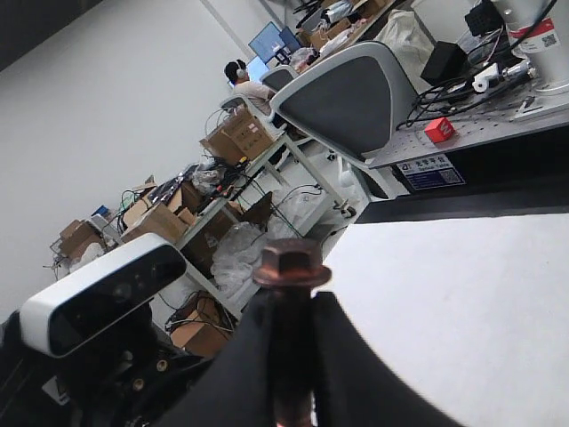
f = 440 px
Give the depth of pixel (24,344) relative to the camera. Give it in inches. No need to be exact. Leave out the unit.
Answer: 9
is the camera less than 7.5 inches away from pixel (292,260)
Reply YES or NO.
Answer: YES
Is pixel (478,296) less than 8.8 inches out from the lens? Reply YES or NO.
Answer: NO
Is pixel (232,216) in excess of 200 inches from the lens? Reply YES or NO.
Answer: NO
